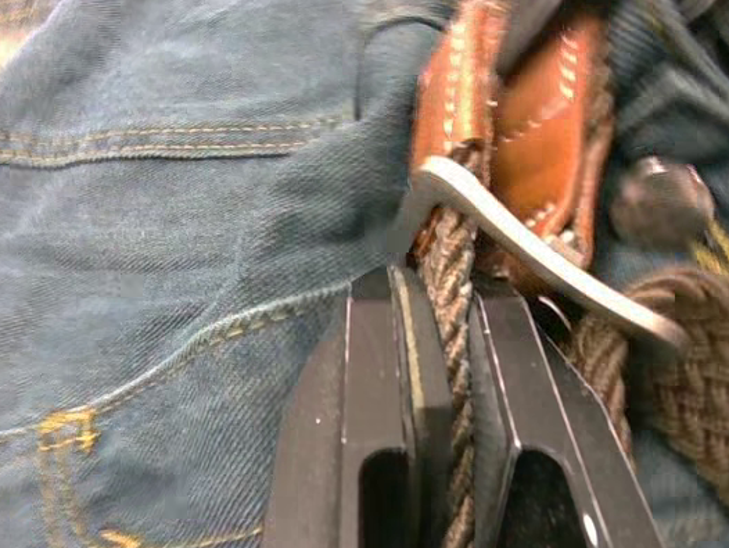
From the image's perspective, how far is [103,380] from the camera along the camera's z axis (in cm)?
12.9

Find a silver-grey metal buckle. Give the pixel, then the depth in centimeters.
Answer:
(525,251), 7.4 centimeters

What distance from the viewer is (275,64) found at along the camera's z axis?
0.167 metres

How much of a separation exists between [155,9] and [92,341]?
0.413ft

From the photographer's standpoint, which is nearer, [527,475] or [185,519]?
[527,475]

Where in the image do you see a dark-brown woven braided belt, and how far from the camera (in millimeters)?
[451, 289], 74 millimeters

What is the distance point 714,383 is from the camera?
79 millimetres

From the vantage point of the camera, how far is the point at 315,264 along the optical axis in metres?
0.107

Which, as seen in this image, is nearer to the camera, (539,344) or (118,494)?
(539,344)

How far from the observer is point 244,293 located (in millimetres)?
108

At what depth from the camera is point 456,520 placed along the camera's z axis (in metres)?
0.064

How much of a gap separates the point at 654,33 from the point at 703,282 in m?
0.047

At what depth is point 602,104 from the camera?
87 millimetres

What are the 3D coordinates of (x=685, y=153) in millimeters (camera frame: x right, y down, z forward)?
(56, -21, 94)

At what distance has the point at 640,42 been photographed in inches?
3.71

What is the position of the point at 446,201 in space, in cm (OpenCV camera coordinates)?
(1.2, -1.1, 8.1)

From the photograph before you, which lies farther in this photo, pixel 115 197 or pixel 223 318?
pixel 115 197

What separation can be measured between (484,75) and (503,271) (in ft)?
0.105

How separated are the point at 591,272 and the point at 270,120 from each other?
0.100 meters
